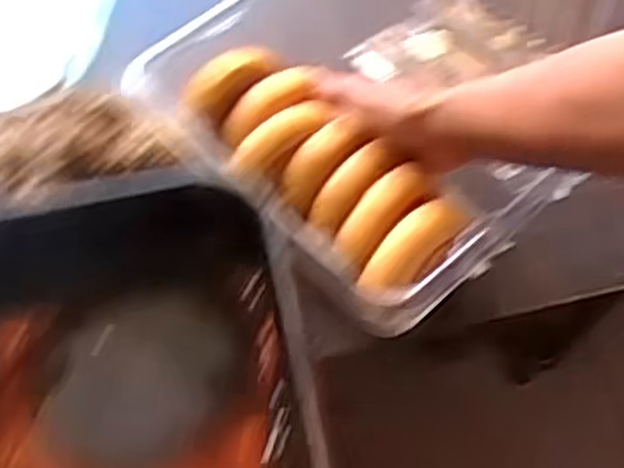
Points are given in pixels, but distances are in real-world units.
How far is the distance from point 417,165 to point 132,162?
251mm

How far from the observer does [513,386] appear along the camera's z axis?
1.341m

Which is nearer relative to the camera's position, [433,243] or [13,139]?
[433,243]

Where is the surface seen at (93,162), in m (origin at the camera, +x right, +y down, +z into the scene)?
(-0.181, -0.060, 0.692)

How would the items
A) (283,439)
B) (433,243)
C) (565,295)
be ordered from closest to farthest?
(283,439) < (433,243) < (565,295)

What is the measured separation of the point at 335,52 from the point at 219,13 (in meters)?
0.277

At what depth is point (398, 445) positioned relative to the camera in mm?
1330

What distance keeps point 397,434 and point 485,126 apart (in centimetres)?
90.9

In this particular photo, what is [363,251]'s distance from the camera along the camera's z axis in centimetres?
58.3

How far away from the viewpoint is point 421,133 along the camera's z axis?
1.871 ft

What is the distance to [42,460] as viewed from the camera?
0.945 ft

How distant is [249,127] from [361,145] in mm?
96

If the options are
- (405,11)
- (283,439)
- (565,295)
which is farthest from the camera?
(405,11)

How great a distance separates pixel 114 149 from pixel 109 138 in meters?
0.011

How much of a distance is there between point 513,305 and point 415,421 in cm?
73.0

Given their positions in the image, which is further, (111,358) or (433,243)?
(433,243)

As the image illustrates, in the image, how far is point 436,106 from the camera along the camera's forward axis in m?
0.548

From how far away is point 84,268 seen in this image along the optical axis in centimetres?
31.8

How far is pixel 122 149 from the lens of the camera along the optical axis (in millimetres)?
698

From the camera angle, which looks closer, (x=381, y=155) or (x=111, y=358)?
(x=111, y=358)

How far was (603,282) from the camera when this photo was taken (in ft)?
2.134

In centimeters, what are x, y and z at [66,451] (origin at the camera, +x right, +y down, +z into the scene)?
(-8.4, 7.4, 28.8)

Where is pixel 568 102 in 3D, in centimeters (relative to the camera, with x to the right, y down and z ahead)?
(14.4, -7.4, 44.3)
